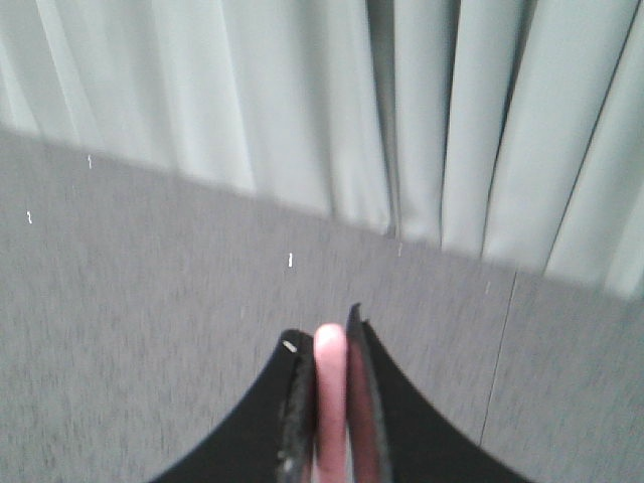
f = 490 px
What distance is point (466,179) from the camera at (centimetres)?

Its depth is about 54.7 centimetres.

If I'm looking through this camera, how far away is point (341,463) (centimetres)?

Somewhere near 10.2 centimetres.

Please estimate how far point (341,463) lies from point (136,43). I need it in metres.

Around 0.656 metres, point to point.

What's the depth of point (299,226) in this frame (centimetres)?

About 63.8 centimetres from the camera.

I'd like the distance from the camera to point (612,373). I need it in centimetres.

Somewhere near 45.8 centimetres.

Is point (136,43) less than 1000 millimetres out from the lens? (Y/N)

Y.

